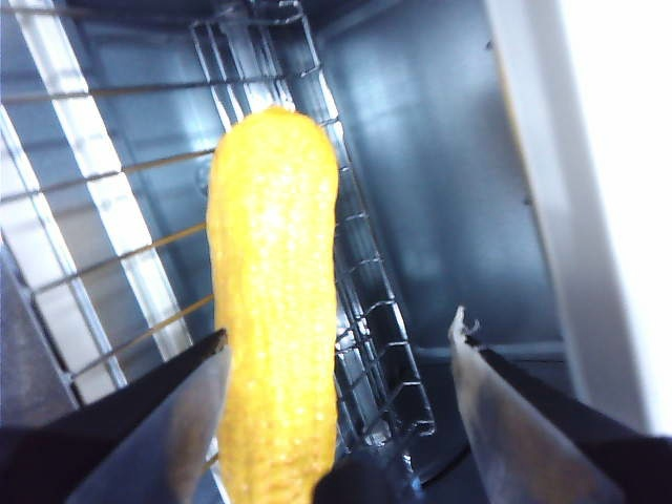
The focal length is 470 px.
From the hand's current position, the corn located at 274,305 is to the left.
